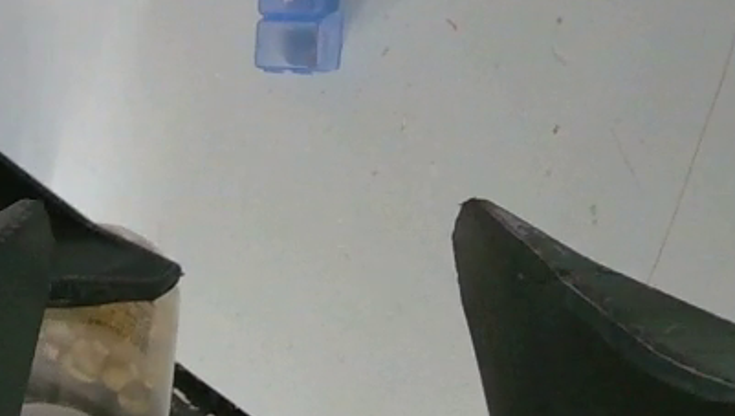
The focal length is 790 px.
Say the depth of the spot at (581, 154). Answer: About 366 mm.
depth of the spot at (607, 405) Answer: About 88 mm.
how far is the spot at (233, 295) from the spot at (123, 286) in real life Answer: About 275 mm.
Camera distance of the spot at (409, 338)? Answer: About 410 mm.
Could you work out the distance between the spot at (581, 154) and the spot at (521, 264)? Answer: About 264 mm.
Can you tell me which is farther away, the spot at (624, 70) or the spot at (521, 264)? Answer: The spot at (624, 70).
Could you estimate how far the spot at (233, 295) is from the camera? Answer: About 459 mm.
